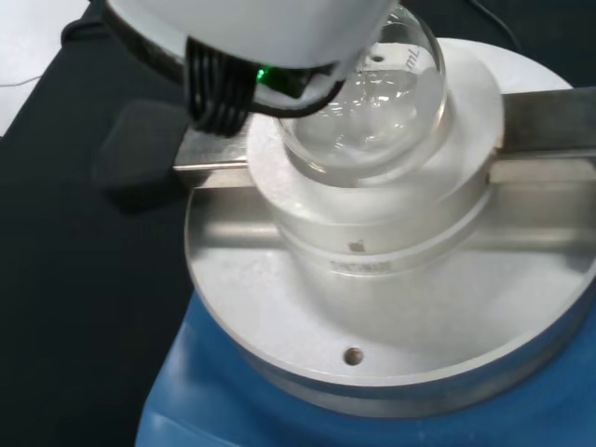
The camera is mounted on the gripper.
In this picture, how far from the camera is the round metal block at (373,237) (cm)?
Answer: 16.0 centimetres
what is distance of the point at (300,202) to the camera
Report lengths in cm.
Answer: 16.3 centimetres
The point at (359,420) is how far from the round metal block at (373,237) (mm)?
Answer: 64 millimetres
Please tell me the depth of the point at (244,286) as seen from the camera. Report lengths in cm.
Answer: 18.4 centimetres
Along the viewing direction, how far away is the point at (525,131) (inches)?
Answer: 6.4 inches
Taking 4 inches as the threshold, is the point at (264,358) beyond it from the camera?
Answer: yes
